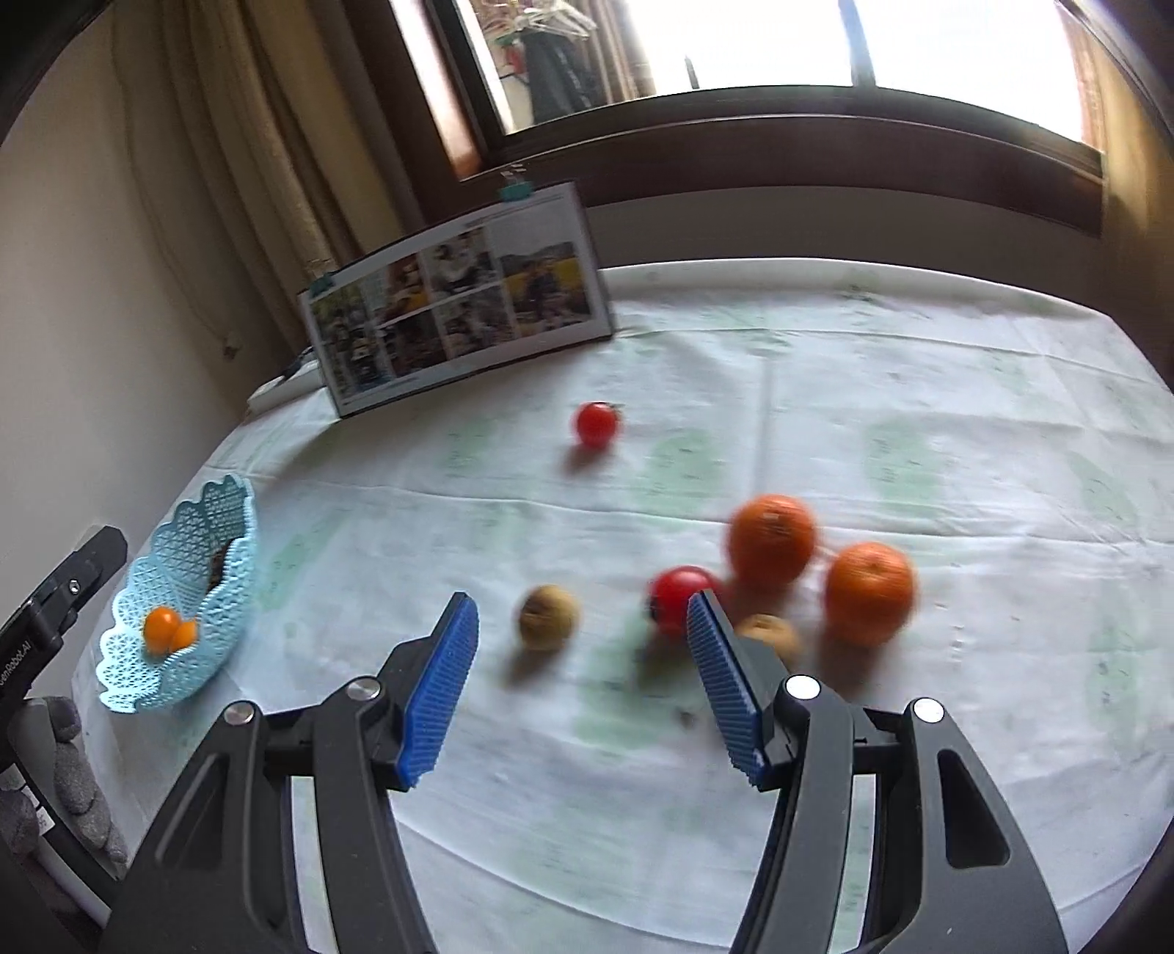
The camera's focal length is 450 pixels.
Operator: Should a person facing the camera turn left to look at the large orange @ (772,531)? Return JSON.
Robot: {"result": "yes"}
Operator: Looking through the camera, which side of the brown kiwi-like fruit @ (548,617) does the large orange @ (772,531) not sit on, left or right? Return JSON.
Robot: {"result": "left"}
